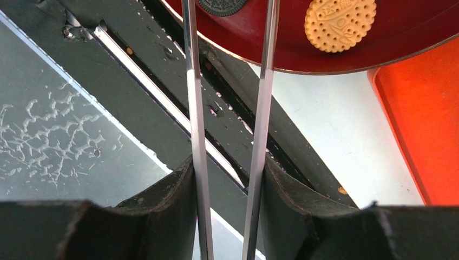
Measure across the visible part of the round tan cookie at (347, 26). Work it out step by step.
True size ~ 4.6 cm
Opposite edges: (305, 26), (371, 26)
Apparent size = 371 - 305 = 66 px
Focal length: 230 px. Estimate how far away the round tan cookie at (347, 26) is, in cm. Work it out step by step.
Depth = focal length * true size / apparent size = 230 * 4.6 / 66 = 16.0 cm
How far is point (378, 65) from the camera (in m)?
0.170
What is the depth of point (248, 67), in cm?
21.9
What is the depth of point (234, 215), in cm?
31.7
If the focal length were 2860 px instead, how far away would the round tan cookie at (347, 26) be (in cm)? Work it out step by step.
Depth = focal length * true size / apparent size = 2860 * 4.6 / 66 = 199.3 cm
